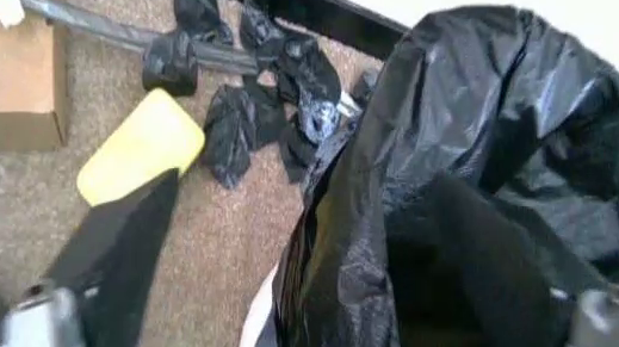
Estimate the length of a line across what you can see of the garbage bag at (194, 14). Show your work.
Actual size ≈ 5.3 cm
Edge pixels: (176, 23), (217, 5)
Apparent size = √((217 − 176)² + (23 − 5)²) = 45 px
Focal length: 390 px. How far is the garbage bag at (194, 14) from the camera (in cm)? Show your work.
Distance = focal length × actual size / apparent size = 390 × 5.3 / 45 = 45.9 cm
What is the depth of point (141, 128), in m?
0.37
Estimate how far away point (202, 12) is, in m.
0.46
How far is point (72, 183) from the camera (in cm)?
36.7
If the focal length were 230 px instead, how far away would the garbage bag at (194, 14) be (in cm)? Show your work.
Distance = focal length × actual size / apparent size = 230 × 5.3 / 45 = 27.1 cm
